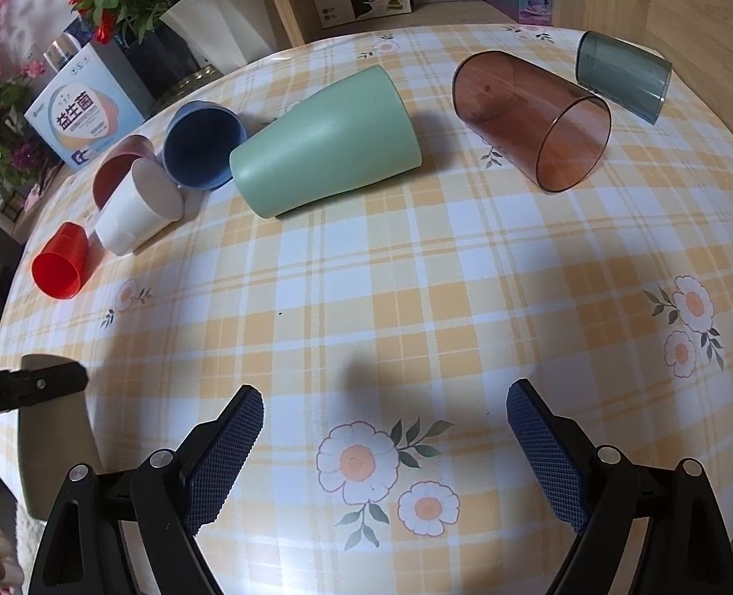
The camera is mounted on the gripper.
(1) Need the closer of the smoky grey tumbler at (x=625, y=76) and the translucent brown tumbler at (x=533, y=119) to the camera.
A) the translucent brown tumbler
B) the smoky grey tumbler
Solution: A
(2) What's the camera's distance to point (x=219, y=120)?
A) 14.7 inches
B) 9.1 inches
Solution: B
(3) Is point (x=350, y=413) further back in the scene than point (x=349, y=310)?
A) No
B) Yes
Solution: A
(4) I'd like the distance from the camera to point (x=326, y=498).
A) 5.3 inches
B) 16.1 inches
C) 7.6 inches
D) 11.1 inches
Solution: A
